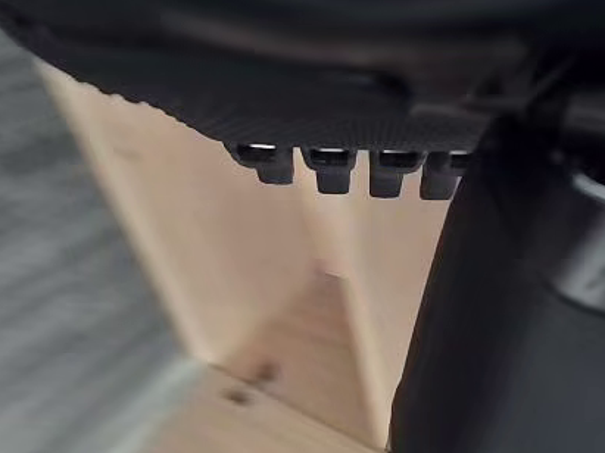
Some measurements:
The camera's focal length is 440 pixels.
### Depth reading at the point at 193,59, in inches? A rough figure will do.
2 in

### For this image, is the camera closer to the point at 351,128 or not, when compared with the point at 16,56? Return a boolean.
true

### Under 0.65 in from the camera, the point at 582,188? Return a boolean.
false

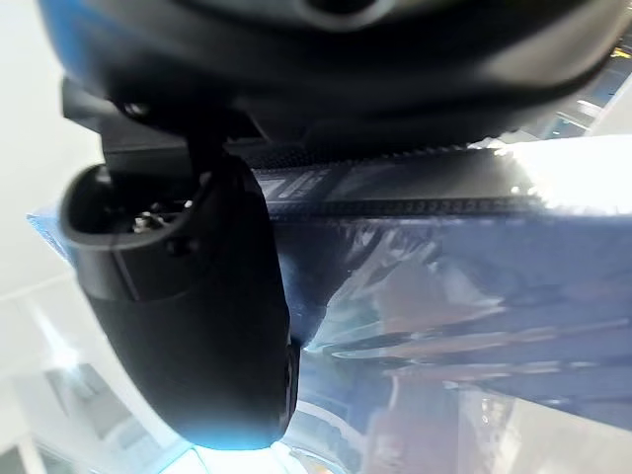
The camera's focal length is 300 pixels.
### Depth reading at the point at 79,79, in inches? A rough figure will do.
2 in

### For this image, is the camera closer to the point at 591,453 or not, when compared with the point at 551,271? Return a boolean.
false

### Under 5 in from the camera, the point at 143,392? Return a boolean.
true

